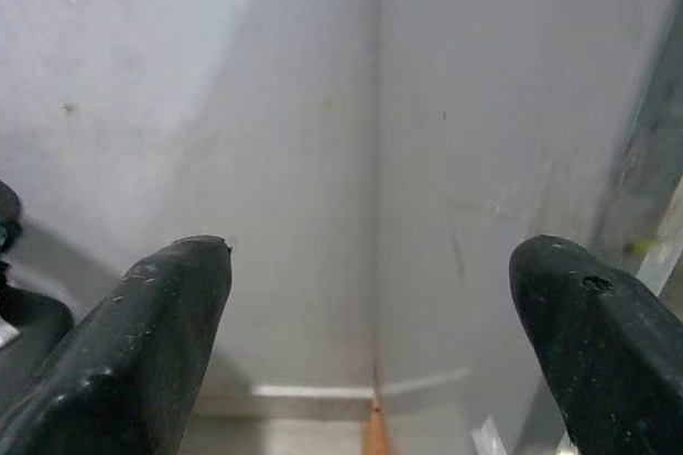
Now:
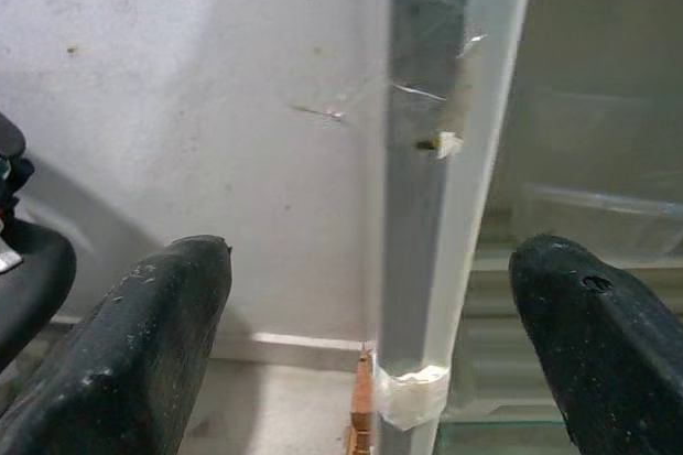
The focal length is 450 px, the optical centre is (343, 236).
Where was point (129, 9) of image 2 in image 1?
[134, 65]
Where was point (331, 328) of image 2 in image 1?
[337, 377]
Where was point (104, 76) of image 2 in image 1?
[103, 132]
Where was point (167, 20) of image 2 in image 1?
[174, 75]
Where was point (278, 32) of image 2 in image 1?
[288, 85]
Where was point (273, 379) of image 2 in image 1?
[277, 434]
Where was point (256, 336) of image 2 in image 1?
[257, 390]
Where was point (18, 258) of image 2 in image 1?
[15, 332]
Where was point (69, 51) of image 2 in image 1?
[67, 108]
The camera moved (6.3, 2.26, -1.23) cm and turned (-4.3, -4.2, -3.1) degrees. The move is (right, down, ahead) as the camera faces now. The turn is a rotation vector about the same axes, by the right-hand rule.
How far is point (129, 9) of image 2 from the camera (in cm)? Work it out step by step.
In image 1: (134, 65)
Lens distortion: small
Without the rotation = (134, 65) rotated by (4.3, 4.2, 3.1) degrees = (177, 21)
Parallax in x = 177 - 129 = 48 px
Pixels from centre = 177 - 343 = -166 px
Depth = (focal length * move right - pixels from centre * move ahead) / parallax = (450 * 6.3 - (-166) * (-1.23)) / 48 = (2835 - 204.18) / 48 = 2630.82 / 48 = 54.8 cm
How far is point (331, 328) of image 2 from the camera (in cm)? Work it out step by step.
In image 1: (337, 377)
Lens distortion: small
Without the rotation = (337, 377) rotated by (4.3, 4.2, 3.1) degrees = (363, 341)
Parallax in x = 363 - 331 = 32 px
Pixels from centre = 363 - 343 = 20 px
Depth = (focal length * move right - pixels from centre * move ahead) / parallax = (450 * 6.3 - 20 * (-1.23)) / 32 = (2835 - (-24.6)) / 32 = 2859.6 / 32 = 89.4 cm
